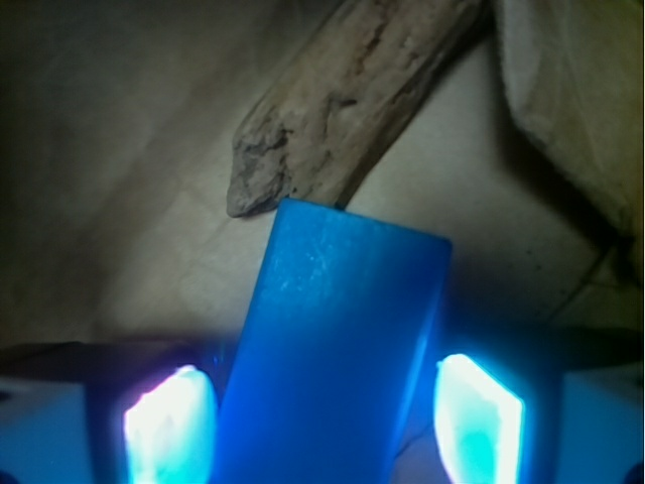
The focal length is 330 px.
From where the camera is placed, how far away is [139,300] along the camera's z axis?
0.072 meters

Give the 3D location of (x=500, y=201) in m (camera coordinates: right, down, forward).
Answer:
(0.038, -0.009, 0.064)

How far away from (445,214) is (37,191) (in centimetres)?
8.2

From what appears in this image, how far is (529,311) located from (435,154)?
0.035 m

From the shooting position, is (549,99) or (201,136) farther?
(201,136)

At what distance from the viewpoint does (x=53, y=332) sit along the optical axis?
0.238 ft

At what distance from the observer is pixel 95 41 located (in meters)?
0.057

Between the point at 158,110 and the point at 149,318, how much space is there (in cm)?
4.4

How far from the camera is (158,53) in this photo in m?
0.063

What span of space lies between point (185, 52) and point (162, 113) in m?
0.013

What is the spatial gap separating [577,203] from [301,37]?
0.209 feet

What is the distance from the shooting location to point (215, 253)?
7.1cm

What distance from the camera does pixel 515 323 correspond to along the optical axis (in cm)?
6.2

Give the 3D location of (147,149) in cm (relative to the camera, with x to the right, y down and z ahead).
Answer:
(-3.3, -2.0, 6.8)

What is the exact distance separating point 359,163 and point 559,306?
0.154ft

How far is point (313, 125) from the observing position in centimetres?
5.6

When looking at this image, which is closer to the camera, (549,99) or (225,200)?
(549,99)

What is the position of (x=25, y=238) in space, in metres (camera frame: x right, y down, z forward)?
(-0.059, -0.002, 0.065)

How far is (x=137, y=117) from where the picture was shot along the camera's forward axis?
66 millimetres

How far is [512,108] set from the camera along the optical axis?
0.048 m
